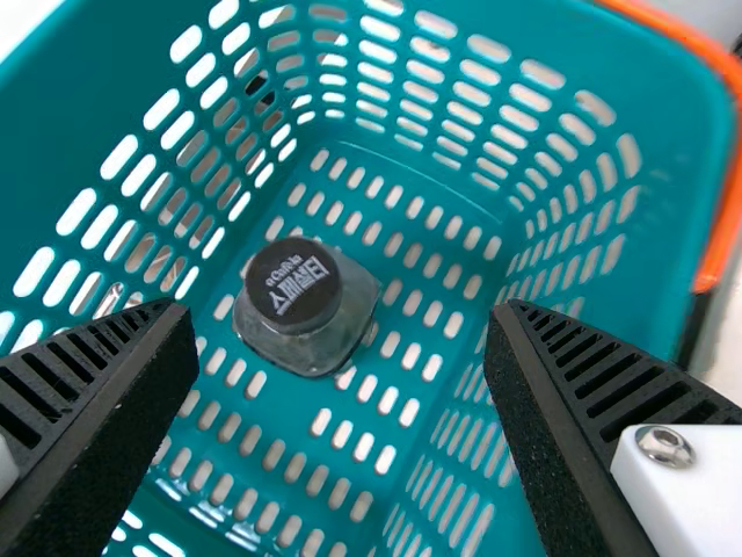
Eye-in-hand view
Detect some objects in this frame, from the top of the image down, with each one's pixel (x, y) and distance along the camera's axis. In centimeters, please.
1. teal plastic basket: [569, 156]; 27.9 cm
2. clear bottle with black cap: [303, 305]; 18.4 cm

